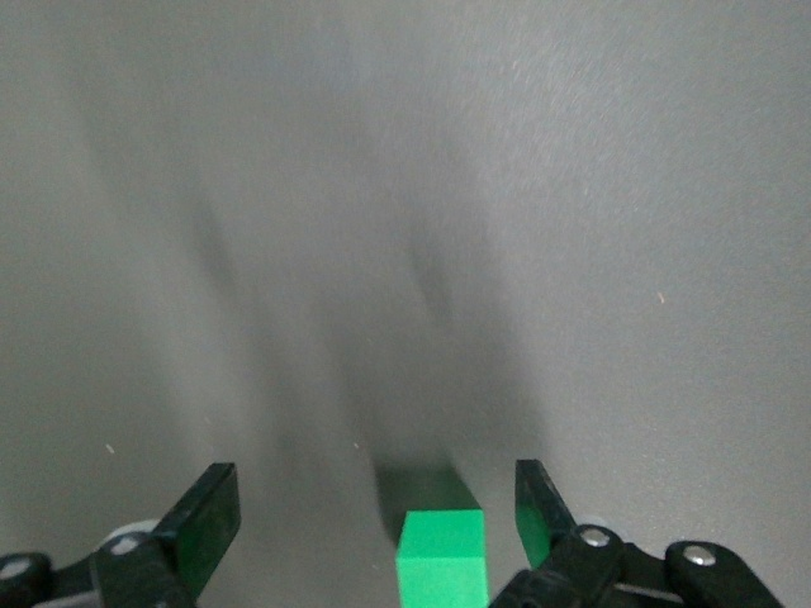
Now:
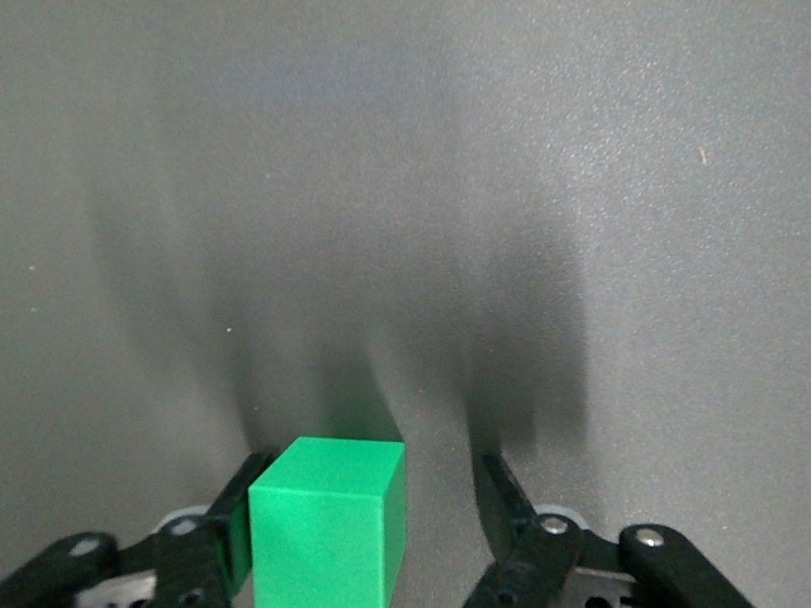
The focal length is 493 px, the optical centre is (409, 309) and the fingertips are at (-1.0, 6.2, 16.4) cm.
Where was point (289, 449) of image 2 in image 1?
[406, 522]
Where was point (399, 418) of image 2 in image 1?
[474, 488]
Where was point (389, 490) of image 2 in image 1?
[485, 551]
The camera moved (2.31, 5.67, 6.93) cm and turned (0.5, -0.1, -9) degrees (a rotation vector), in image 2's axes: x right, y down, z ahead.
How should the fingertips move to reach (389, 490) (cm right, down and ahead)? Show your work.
Match in image 1: (485, 551)
Lens distortion: small
Without the rotation = (485, 551) rotated by (-0.5, 0.1, 9) degrees = (447, 565)
Shift in y = 565 - 490 = 75 px
Pixels from centre = 565 - 309 = 256 px
Depth = (focal length × move down - pixels from centre × move ahead) / shift = (493 × 5.67 - 256 × 6.93) / 75 = (2795.31 - 1774.08) / 75 = 1021.23 / 75 = 13.6 cm
Right of the camera = (x - centre x) × depth / focal length = (389 - 409) × 13.6 / 493 = -0.6 cm
Down from the camera = (y - centre y) × depth / focal length = (490 - 309) × 13.6 / 493 = 5.0 cm
From the fingertips = (right, down, depth) - fingertips = (-0.6, 5.0, 13.6) - (-1.0, 6.2, 16.4) = (0.4, -1.2, -2.8) cm
Is that point where the fingertips would close? maybe
